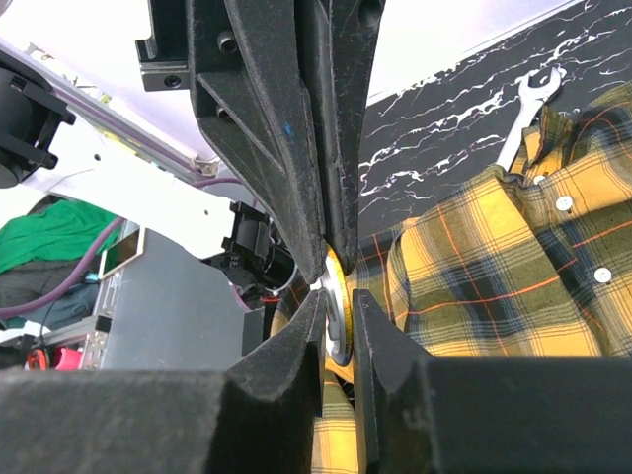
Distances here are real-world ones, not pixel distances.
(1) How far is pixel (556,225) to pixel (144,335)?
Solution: 0.695 m
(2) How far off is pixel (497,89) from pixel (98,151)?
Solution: 0.460 m
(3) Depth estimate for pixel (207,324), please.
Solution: 0.691 m
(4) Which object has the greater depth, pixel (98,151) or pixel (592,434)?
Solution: pixel (98,151)
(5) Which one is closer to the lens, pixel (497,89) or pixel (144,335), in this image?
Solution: pixel (497,89)
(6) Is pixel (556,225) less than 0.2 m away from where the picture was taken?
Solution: nope
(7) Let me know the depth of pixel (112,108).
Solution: 0.755 m
